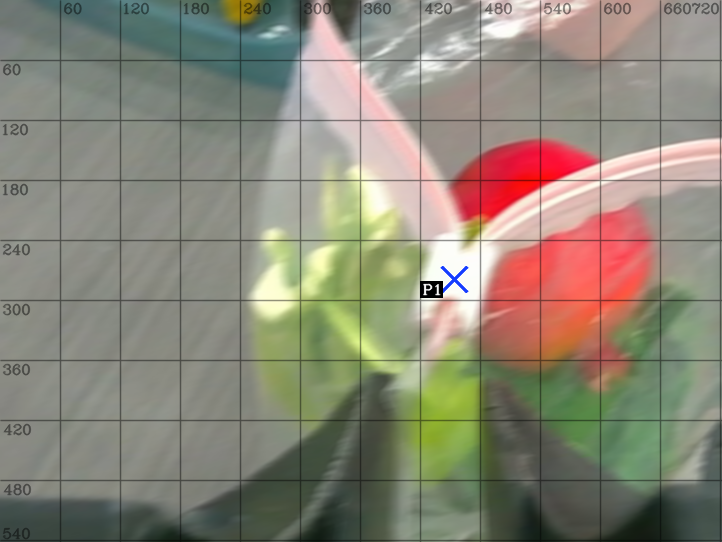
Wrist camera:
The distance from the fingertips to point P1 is 1.4 inches.
